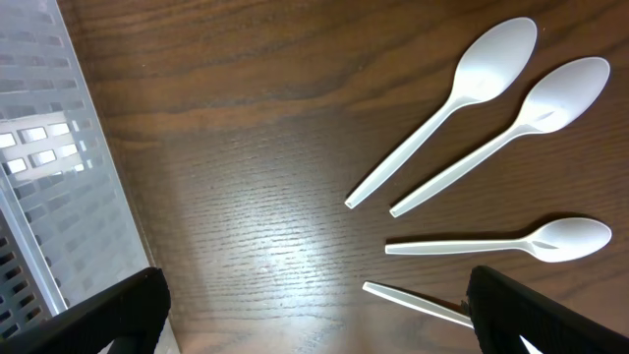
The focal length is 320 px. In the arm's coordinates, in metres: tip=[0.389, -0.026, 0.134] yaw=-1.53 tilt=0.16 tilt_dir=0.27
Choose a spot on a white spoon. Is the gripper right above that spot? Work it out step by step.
White spoon: at (492, 63)
Spot straight below the gripper: (320, 170)
Gap right in the image: about 0.109 m
Gap up in the image: about 0.075 m
Image right, in the arm's axes = (cos(yaw), sin(yaw)) = (cos(-1.53), sin(-1.53)) = (0.041, -0.999)
Image up, in the arm's axes = (-sin(yaw), cos(yaw)) = (0.999, 0.041)
Move = gap right * image right + gap up * image up = 0.109 * (0.041, -0.999) + 0.075 * (0.999, 0.041) = (0.079, -0.106) m
Goal = tip + move = (0.389, -0.026) + (0.079, -0.106) = (0.468, -0.132) m
Length of the move = sqrt(0.079^2 + (-0.106)^2) = 0.132 m
Lined up (within 0.02 m)? 0.132 >= 0.02, so no
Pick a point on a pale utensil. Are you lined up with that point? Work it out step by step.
Pale utensil: at (571, 237)
Spot straight below the gripper: (320, 170)
Gap right in the image: about 0.188 m
Gap up in the image: about -0.048 m
Image right, in the arm's axes = (cos(yaw), sin(yaw)) = (cos(-1.53), sin(-1.53)) = (0.041, -0.999)
Image up, in the arm's axes = (-sin(yaw), cos(yaw)) = (0.999, 0.041)
Move = gap right * image right + gap up * image up = 0.188 * (0.041, -0.999) + (-0.048) * (0.999, 0.041) = (-0.040, -0.190) m
Goal = tip + move = (0.389, -0.026) + (-0.040, -0.190) = (0.349, -0.216) m
Length of the move = sqrt((-0.040)^2 + (-0.190)^2) = 0.194 m
Lined up (within 0.02 m)? 0.194 >= 0.02, so no
